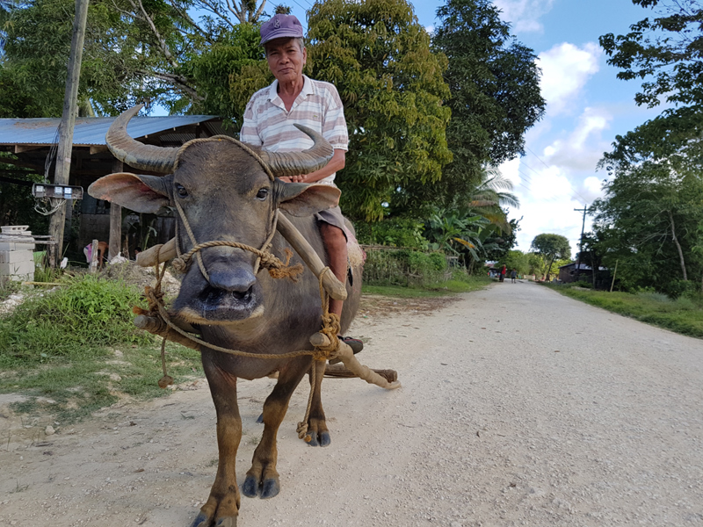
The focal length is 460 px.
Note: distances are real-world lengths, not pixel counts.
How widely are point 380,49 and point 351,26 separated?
780 millimetres

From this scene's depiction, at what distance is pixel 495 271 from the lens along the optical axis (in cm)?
4419

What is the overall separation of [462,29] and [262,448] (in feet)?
49.7

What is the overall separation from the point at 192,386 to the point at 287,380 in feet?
7.09

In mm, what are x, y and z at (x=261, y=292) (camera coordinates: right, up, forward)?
(-341, -111, 1741)

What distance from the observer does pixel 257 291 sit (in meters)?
1.73

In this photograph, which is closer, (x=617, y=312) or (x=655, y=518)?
(x=655, y=518)

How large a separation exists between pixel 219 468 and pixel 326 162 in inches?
61.6

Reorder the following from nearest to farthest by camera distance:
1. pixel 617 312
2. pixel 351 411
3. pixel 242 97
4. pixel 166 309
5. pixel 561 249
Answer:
pixel 166 309
pixel 351 411
pixel 242 97
pixel 617 312
pixel 561 249

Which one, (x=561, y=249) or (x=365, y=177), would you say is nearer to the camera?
(x=365, y=177)

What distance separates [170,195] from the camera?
2006 mm

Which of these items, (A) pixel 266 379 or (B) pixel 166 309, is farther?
(A) pixel 266 379

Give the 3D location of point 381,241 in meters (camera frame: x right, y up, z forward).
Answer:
(1.07, 0.76, 16.22)

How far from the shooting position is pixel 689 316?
1073cm

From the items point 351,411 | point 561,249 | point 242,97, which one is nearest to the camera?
point 351,411

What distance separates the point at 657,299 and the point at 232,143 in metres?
19.3

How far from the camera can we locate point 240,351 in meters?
2.10

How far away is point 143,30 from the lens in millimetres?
14984

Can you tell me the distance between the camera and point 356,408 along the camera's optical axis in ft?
12.2

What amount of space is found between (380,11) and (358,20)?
1.74 ft

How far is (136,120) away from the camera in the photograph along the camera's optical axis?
13062 millimetres

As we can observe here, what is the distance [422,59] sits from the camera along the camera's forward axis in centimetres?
978

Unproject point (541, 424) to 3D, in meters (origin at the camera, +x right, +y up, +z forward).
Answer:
(1.42, -1.20, 3.42)
